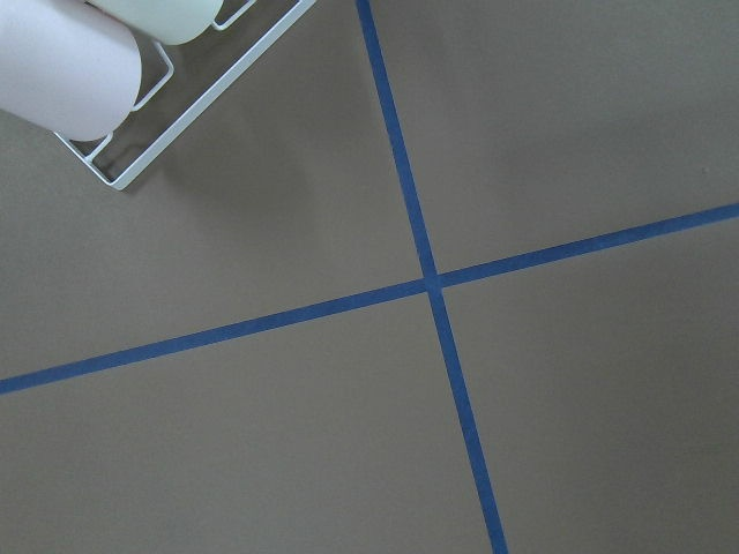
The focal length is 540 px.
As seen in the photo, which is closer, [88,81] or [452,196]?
[88,81]

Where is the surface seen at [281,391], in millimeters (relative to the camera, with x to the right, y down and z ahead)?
(-61, 77, 371)

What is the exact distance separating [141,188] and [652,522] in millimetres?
420

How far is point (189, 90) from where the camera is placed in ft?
1.277

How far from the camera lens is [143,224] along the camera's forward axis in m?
0.385

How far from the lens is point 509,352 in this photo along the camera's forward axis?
0.368 metres

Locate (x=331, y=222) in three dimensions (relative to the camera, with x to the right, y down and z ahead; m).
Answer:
(-0.027, -0.041, 0.380)

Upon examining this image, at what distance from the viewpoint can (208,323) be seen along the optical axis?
377mm

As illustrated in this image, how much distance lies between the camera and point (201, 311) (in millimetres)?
378

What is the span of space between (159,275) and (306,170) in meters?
0.128

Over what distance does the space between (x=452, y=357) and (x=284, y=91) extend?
224 mm

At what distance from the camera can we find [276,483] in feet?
1.197

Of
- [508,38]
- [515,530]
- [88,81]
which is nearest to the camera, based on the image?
[88,81]

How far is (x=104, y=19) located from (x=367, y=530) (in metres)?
0.347

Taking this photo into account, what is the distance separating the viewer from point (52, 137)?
0.394 m

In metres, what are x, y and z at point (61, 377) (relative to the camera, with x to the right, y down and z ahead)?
(-0.217, 0.069, 0.377)

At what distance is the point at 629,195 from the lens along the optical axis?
37.5 cm

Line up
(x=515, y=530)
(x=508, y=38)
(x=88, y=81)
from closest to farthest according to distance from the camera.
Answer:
(x=88, y=81) < (x=515, y=530) < (x=508, y=38)

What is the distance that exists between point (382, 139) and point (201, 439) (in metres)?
0.245

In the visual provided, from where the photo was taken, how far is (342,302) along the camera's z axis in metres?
0.375

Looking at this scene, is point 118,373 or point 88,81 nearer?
point 88,81

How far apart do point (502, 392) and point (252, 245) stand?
20.2 cm

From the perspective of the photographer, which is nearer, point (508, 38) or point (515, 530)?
point (515, 530)
